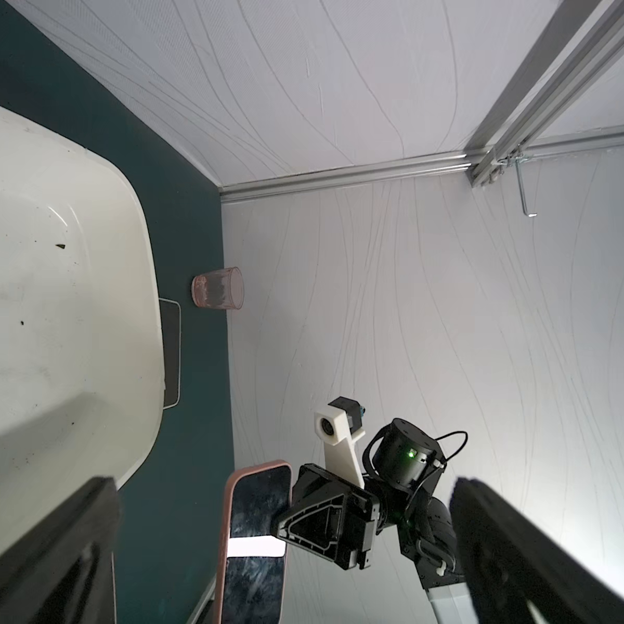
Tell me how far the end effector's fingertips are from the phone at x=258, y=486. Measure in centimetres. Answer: Around 23.9 centimetres
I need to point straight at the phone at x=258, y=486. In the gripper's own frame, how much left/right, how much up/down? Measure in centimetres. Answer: Left 2.4 centimetres, down 18.9 centimetres
